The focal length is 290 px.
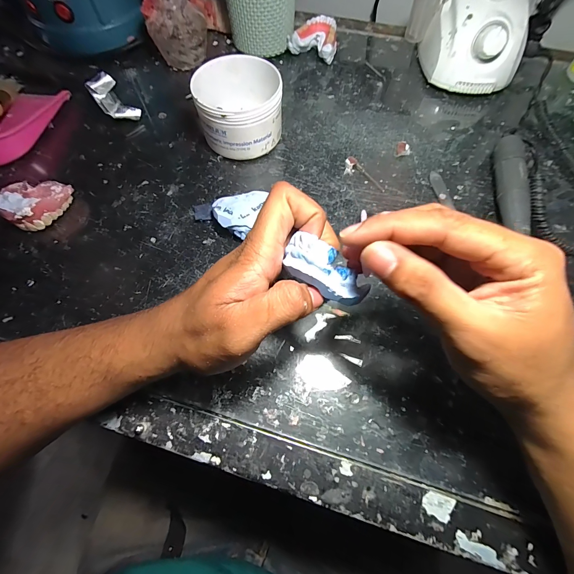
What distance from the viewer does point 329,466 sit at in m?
0.211

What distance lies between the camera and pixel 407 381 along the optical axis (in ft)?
0.767

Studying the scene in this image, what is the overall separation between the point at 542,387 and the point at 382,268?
0.093 meters

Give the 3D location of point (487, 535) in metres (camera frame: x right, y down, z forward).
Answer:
(0.133, 0.166, 0.194)

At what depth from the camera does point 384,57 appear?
1.367ft

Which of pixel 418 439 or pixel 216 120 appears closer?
pixel 418 439

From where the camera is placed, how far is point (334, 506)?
201 millimetres

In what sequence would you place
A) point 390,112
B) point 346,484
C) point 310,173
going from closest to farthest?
point 346,484 < point 310,173 < point 390,112

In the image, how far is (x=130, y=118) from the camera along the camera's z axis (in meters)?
0.349

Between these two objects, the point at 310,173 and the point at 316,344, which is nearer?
the point at 316,344

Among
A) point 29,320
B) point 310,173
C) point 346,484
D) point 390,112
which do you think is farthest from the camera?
point 390,112

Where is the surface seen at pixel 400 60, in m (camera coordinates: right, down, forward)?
(0.161, -0.323, 0.414)

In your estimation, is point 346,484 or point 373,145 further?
point 373,145

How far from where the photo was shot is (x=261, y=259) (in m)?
0.159

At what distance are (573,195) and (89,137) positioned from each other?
545 mm

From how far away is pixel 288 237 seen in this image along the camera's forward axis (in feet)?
0.567

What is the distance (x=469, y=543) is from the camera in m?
0.192

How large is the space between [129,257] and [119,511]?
346 mm

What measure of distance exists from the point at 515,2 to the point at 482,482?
49.0cm

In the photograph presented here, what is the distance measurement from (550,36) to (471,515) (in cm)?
62.2

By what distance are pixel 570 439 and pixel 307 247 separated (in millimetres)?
161

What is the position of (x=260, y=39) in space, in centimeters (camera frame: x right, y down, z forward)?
(-3.5, -32.9, 38.6)

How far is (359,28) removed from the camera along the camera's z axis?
1.472 ft
